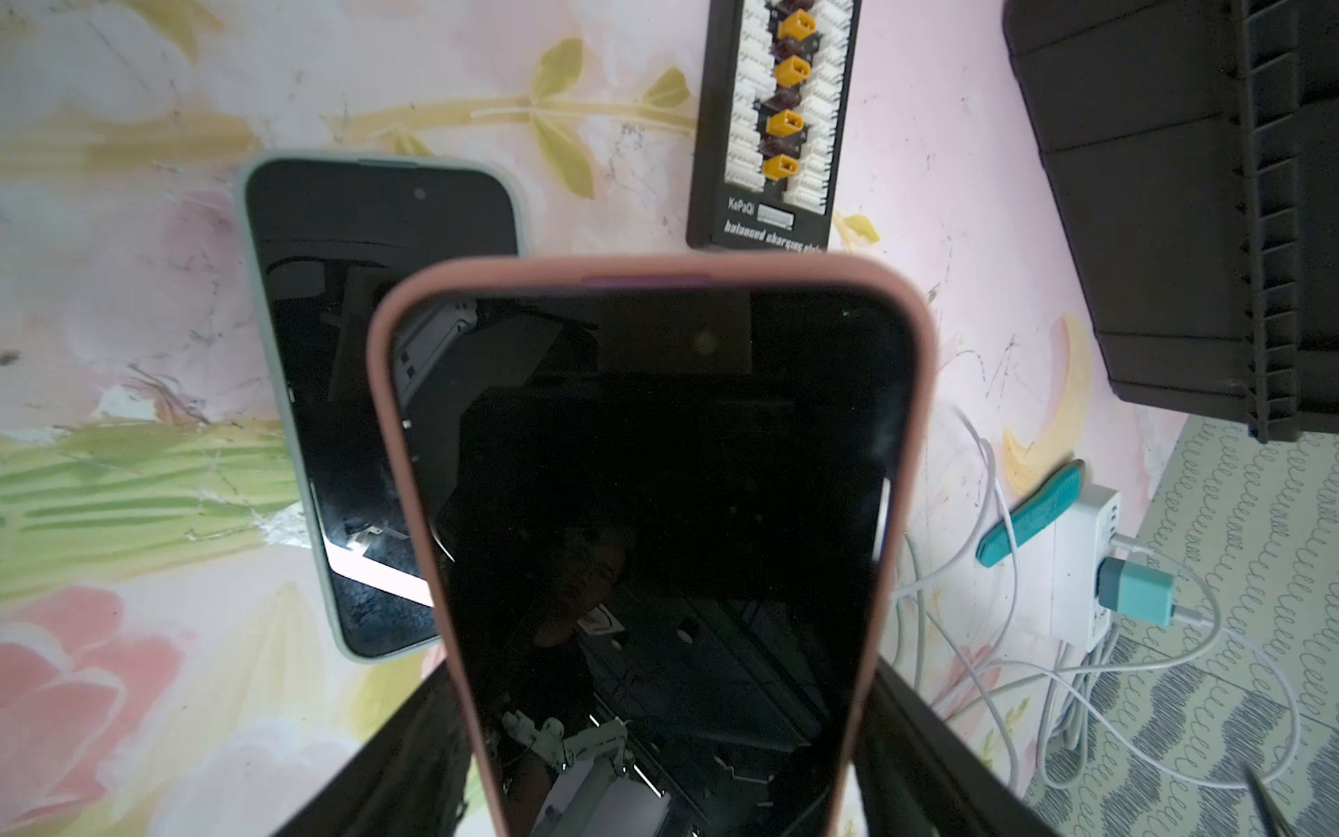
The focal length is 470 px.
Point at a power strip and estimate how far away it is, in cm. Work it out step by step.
Location: (1085, 527)
Edges: (1078, 647), (1090, 484)
Span in pixels = sqrt((1090 - 1078)^2 + (647 - 484)^2) = 163 px
Physical span: about 15.9 cm
Depth = focal length * physical span / span in pixels = 470 * 15.9 / 163 = 45.8 cm
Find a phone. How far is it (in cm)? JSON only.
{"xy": [351, 222], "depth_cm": 13.9}
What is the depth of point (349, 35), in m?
0.139
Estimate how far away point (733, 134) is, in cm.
18.8
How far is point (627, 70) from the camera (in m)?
0.179
